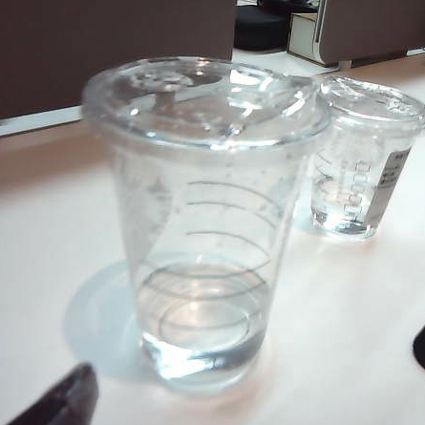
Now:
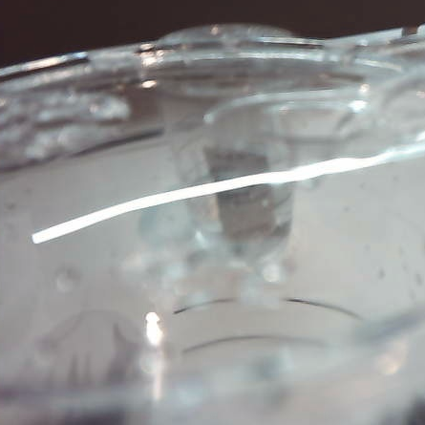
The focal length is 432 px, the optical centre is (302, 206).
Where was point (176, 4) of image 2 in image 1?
out of view
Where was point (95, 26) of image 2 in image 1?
out of view
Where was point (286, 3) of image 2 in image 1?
out of view
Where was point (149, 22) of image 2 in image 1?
out of view
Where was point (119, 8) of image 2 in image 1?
out of view
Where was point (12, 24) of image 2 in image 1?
out of view
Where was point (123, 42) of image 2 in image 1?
out of view
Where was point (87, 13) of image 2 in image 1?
out of view
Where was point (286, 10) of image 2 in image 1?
out of view
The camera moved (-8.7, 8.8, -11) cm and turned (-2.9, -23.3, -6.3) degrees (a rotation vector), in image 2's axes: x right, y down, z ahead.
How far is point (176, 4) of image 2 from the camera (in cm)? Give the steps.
Same point in image 1: out of view, so can't triangulate
Estimated depth ~ 48.0 cm
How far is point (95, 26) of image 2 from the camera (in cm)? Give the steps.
Same point in image 1: out of view, so can't triangulate
Estimated depth ~ 45.6 cm
